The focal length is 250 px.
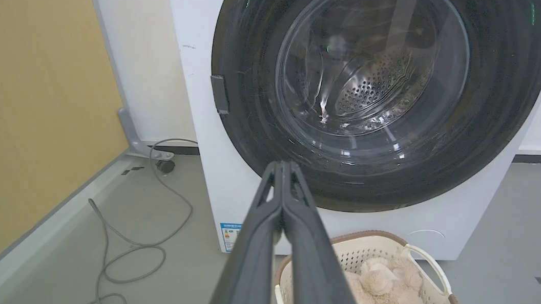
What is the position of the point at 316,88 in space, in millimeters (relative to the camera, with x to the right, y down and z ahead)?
(86, -118, 460)

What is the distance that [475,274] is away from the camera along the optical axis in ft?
1.921

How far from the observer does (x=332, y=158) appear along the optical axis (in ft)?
1.611

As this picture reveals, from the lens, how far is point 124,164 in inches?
43.84

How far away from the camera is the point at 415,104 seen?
0.453 metres

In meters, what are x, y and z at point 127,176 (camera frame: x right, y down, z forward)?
(-0.593, 0.103, 1.078)

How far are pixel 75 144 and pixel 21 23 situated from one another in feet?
1.216

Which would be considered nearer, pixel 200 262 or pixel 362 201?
pixel 362 201

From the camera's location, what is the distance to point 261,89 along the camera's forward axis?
0.420m

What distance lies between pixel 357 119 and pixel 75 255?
0.858 m

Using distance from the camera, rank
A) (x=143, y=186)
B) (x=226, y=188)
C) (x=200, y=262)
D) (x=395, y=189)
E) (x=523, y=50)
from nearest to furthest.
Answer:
(x=523, y=50) < (x=395, y=189) < (x=226, y=188) < (x=200, y=262) < (x=143, y=186)

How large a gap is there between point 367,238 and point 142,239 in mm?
650

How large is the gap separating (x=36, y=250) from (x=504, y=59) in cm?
118.8

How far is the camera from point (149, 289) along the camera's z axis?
63.0cm

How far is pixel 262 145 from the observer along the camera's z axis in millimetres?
454

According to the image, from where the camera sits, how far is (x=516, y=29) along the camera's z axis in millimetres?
298

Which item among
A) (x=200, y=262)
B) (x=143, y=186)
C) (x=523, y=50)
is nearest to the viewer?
(x=523, y=50)

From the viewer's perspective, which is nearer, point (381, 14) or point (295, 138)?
point (381, 14)

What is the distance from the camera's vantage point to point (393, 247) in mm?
529

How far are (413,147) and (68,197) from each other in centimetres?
102.1

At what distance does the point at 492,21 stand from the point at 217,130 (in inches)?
17.95

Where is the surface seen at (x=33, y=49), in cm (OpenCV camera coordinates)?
(-64.7, -27.9, 69.3)

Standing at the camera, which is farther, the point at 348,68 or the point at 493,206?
the point at 493,206
